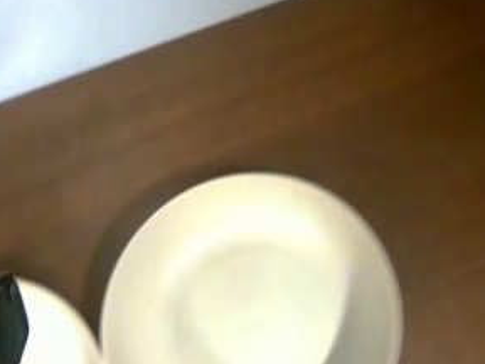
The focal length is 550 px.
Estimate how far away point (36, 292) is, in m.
0.400
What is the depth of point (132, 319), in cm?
39.0
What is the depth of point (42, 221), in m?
0.462
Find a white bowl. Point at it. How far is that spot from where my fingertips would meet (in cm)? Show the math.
Where the fingertips would meet: at (285, 303), depth ≈ 9.5 cm
White bowl: at (251, 314), depth ≈ 41.4 cm
Forward = object depth - fingertip depth = 41.4 - 9.5 = 31.9 cm
Right of the fingertips ≈ -2.6 cm
Down from the fingertips ≈ 12.6 cm
Total distance = sqrt(forward^2 + right^2 + down^2) = sqrt(31.9^2 + (-2.6)^2 + 12.6^2) = 34.4 cm
